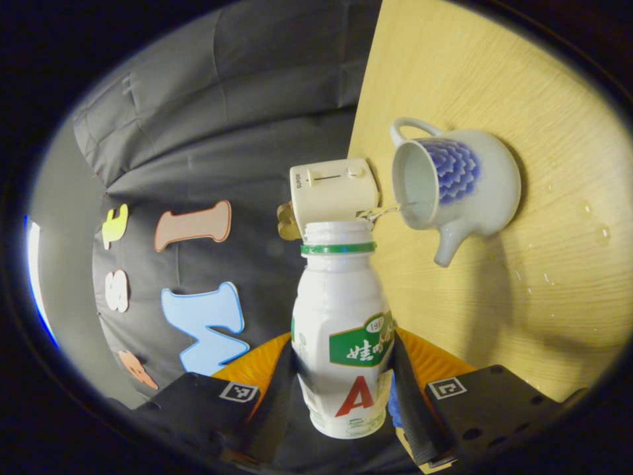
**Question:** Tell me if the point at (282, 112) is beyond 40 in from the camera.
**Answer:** No

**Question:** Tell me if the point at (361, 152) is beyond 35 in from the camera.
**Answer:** No

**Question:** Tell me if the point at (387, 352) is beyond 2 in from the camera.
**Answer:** Yes

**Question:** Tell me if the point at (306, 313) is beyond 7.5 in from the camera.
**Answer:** No

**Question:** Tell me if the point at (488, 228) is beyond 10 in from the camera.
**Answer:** No

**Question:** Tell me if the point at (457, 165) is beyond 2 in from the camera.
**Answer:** Yes

